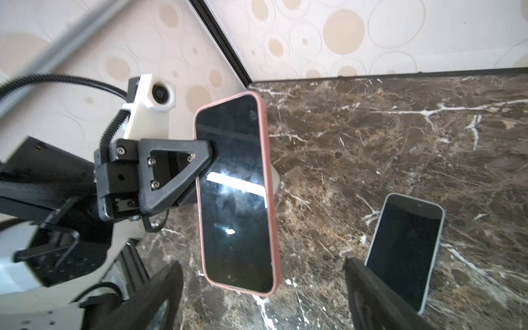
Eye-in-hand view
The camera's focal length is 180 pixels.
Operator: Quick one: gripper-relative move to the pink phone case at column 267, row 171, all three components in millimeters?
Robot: 2 millimeters to the right / 22 millimeters up / 59 millimeters forward
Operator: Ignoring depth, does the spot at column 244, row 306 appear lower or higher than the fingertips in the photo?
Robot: lower
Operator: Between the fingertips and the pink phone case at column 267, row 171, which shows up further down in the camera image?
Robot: the fingertips
